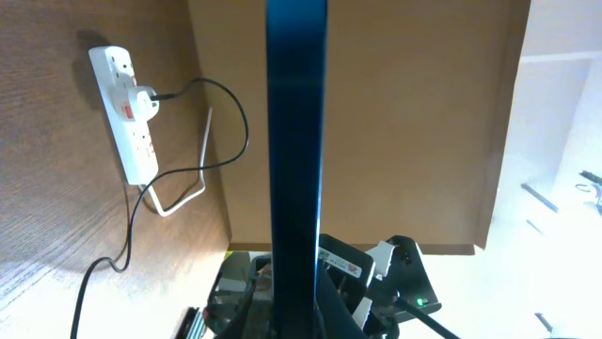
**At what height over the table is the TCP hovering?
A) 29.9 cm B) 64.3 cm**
A

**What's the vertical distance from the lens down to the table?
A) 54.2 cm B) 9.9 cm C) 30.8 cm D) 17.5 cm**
C

